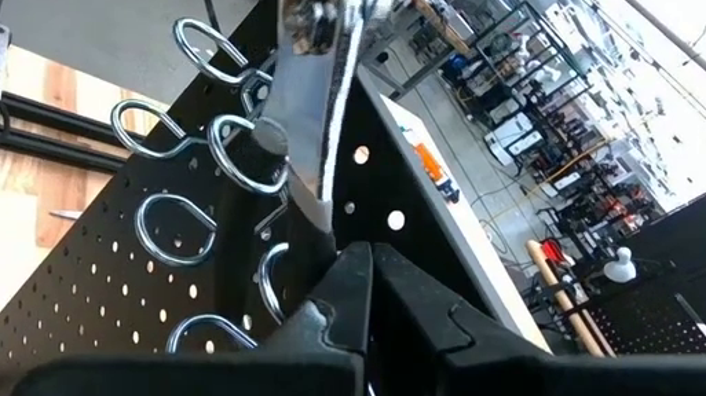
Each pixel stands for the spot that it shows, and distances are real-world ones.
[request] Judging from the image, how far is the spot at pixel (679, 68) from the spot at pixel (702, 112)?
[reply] 1.5 feet.
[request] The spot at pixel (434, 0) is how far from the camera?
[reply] 10.1 feet.
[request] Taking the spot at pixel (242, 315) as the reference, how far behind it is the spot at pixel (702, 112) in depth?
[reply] 12.8 feet.
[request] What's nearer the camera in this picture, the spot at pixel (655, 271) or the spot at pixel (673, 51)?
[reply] The spot at pixel (655, 271).
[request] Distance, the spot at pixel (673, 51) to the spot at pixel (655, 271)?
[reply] 10.1 feet.
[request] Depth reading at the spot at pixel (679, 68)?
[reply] 13.6 feet.
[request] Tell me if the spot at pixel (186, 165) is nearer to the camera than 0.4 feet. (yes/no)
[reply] No.
